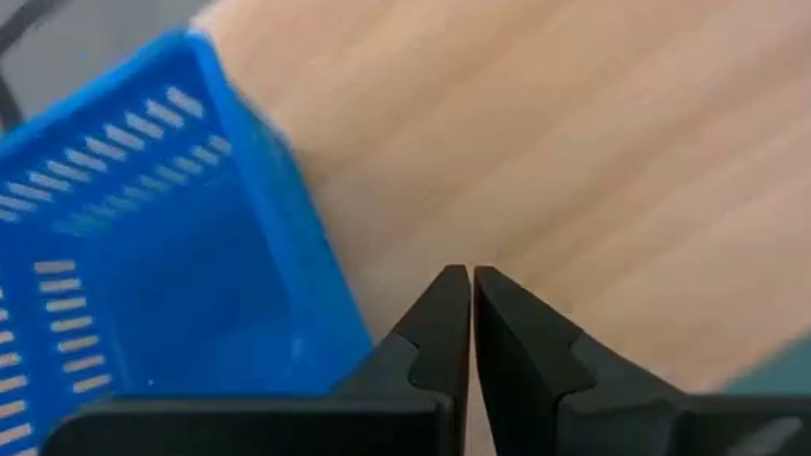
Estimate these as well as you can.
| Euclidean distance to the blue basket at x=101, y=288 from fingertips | 16.1 cm |
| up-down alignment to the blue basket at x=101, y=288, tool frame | 4.5 cm down |
